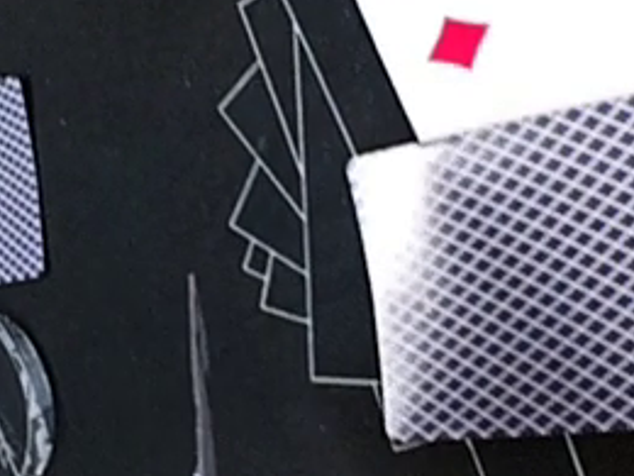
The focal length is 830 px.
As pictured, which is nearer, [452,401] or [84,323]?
[452,401]

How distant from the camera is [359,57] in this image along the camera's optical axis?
0.180 m

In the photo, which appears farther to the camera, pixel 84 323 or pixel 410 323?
pixel 84 323

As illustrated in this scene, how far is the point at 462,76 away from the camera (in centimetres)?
16.6

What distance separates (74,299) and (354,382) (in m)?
0.092

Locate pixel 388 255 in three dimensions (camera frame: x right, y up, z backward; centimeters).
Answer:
(1.5, -0.4, -17.6)

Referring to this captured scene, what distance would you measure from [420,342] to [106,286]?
0.095m

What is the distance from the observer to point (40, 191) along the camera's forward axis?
236 millimetres

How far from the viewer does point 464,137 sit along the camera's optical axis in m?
0.165

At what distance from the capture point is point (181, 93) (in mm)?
207

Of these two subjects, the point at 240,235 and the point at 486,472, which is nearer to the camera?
the point at 486,472

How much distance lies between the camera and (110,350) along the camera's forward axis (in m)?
0.223

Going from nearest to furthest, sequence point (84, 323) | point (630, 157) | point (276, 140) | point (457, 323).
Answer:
point (630, 157) < point (457, 323) < point (276, 140) < point (84, 323)

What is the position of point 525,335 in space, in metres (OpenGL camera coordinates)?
(0.042, -0.019, -0.161)

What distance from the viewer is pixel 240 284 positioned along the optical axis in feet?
0.654

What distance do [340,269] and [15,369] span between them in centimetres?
11.6

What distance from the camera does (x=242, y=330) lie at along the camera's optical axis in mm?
199

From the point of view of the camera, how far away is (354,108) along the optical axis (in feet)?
0.596

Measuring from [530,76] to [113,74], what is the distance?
0.378 ft

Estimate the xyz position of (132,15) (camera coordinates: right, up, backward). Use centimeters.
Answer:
(-4.9, 6.0, -21.5)

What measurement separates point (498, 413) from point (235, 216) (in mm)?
78

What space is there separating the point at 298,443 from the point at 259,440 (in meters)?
0.011

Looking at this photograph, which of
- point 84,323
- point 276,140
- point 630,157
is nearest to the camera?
point 630,157
